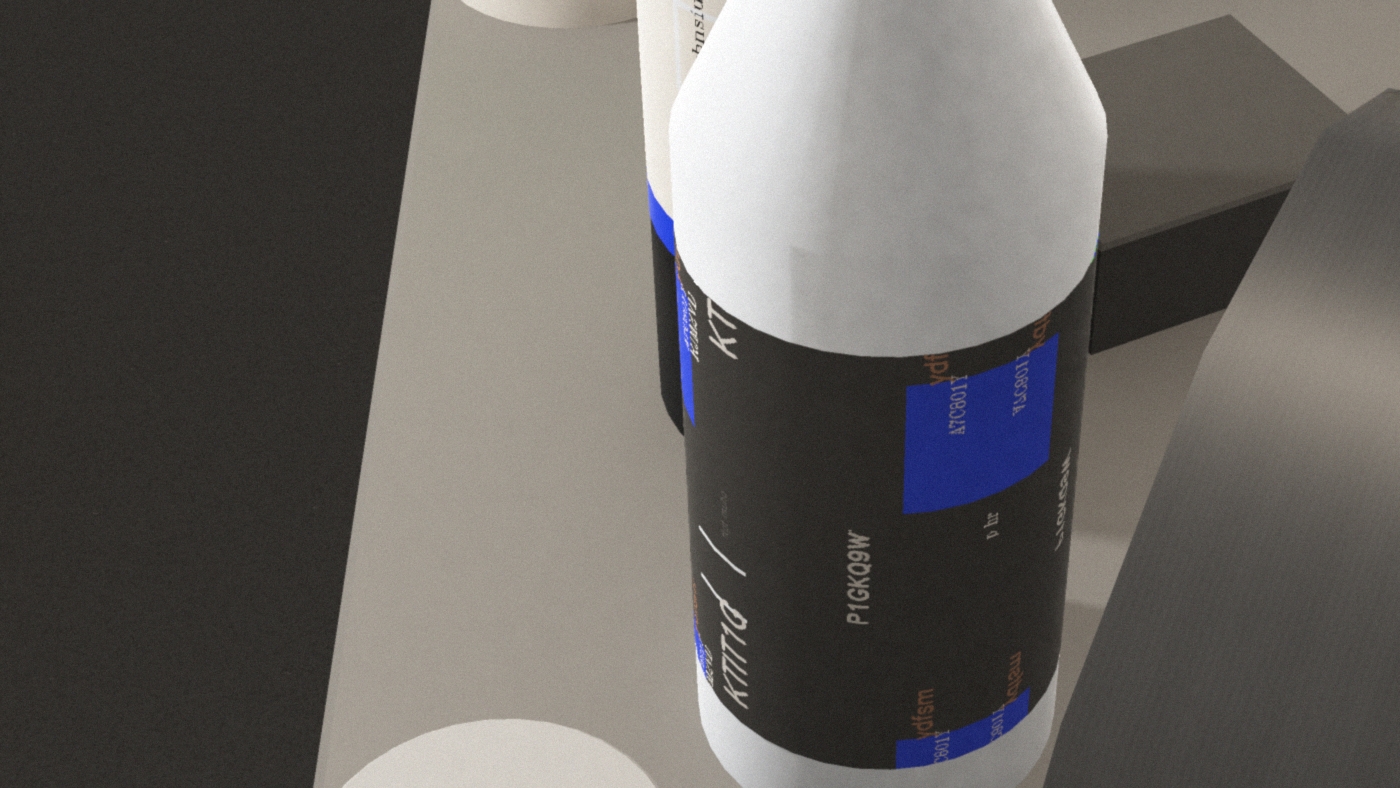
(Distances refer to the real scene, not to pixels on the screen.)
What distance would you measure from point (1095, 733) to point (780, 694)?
214mm

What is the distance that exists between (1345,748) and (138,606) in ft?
5.044

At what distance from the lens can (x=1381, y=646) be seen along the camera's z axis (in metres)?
0.132

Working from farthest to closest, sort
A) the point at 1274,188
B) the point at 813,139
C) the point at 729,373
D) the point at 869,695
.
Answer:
the point at 1274,188
the point at 869,695
the point at 729,373
the point at 813,139

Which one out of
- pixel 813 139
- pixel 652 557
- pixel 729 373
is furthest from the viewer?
pixel 652 557

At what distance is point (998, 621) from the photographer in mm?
336

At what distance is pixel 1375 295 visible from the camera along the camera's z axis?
0.144 metres

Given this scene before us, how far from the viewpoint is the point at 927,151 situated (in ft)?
0.936

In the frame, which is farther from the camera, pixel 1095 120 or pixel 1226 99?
pixel 1226 99

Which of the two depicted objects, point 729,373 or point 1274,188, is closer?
point 729,373

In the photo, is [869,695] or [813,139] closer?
[813,139]

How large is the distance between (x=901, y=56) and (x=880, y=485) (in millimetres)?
59

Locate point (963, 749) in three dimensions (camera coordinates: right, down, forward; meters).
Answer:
(0.038, 0.051, 0.351)

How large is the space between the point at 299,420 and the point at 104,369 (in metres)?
0.162

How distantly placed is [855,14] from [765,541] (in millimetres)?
79

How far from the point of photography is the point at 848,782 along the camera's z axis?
0.353 m

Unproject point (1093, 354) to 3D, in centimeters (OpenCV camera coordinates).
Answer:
(7.0, -0.7, 43.9)

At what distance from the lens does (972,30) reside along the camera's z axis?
0.283 metres

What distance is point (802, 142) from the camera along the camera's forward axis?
0.288 m

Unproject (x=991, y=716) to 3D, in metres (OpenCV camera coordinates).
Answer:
(0.041, 0.046, 0.349)

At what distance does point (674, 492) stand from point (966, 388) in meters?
0.119

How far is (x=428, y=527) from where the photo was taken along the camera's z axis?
41.2 centimetres

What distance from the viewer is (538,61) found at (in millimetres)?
515
